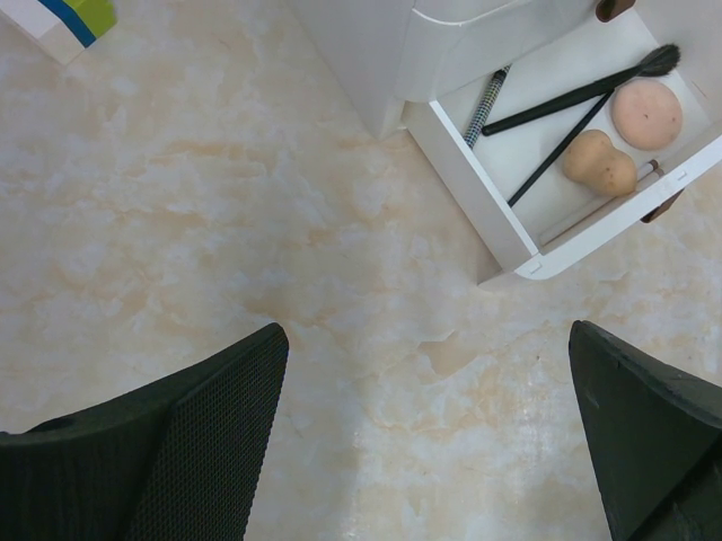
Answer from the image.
The horizontal direction the pencil at [486, 104] must move in the image to reach the open drawer at [663, 180] is right.
From the peach puff at [646, 112], the jaws are off to the left as seen in the photo.
Moving the pencil at [486, 104] over to the sponge at [601, 163] requires a horizontal shift in the frame to the right.
